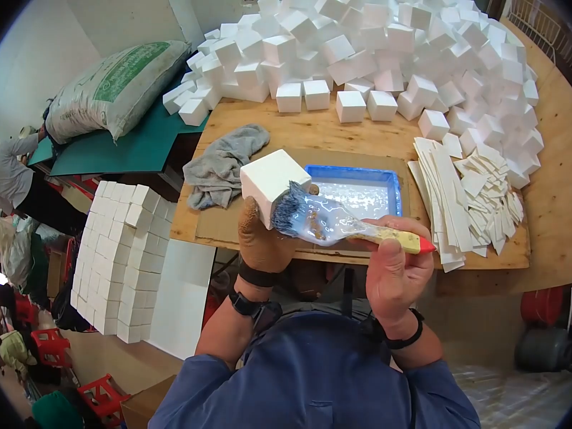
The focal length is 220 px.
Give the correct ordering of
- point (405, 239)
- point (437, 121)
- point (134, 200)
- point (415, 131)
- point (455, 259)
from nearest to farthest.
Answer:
point (405, 239) < point (455, 259) < point (437, 121) < point (415, 131) < point (134, 200)

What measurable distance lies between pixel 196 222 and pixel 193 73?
22.19 inches

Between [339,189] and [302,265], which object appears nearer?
[339,189]

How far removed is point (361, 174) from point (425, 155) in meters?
0.19

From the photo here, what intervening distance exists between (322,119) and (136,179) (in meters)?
0.90

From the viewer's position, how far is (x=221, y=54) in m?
0.49

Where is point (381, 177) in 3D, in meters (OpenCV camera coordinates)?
(0.207, -0.080, 0.447)

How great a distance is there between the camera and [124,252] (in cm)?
61.2

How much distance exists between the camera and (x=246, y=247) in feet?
1.07

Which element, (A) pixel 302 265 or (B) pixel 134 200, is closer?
(B) pixel 134 200

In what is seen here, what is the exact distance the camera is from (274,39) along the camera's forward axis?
1.461 ft

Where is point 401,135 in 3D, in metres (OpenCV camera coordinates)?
(0.324, -0.223, 0.535)

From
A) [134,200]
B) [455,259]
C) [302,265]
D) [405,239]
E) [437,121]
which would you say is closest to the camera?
[405,239]

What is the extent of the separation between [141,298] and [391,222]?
2.635 ft

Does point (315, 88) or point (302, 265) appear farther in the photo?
point (302, 265)

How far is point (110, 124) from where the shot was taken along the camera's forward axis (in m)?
0.51

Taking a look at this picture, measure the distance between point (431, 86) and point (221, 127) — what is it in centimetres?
62.5

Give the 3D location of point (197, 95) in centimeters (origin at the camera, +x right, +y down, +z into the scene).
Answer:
(-28.7, -38.5, 59.7)

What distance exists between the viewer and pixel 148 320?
661mm

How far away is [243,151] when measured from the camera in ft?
1.71

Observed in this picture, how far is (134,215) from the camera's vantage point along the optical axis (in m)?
0.60

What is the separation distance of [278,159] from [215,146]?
0.955 feet

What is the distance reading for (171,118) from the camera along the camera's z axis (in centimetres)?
66.1
